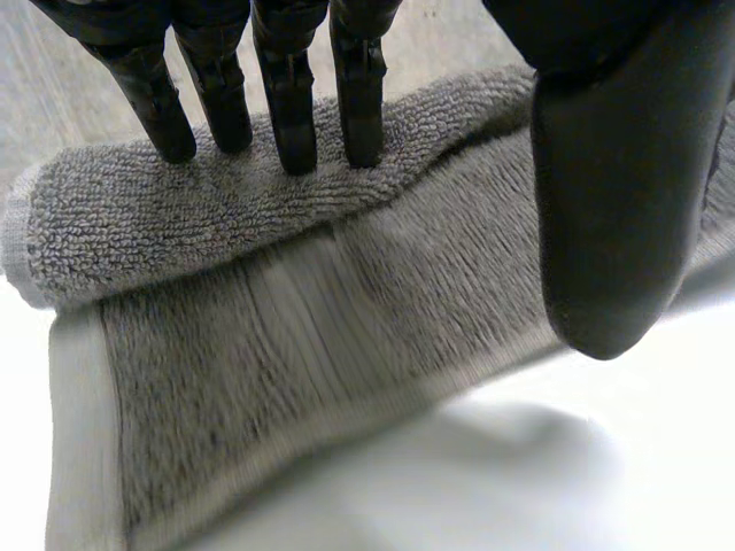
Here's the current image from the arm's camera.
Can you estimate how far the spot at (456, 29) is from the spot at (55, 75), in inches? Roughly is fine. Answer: approx. 27 inches
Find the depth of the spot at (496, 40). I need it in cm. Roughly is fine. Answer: approx. 94 centimetres
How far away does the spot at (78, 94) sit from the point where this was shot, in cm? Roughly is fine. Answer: approx. 52 centimetres
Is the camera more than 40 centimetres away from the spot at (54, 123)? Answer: yes
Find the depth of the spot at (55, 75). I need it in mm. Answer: approx. 506 millimetres
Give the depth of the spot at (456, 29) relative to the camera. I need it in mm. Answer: approx. 872 millimetres
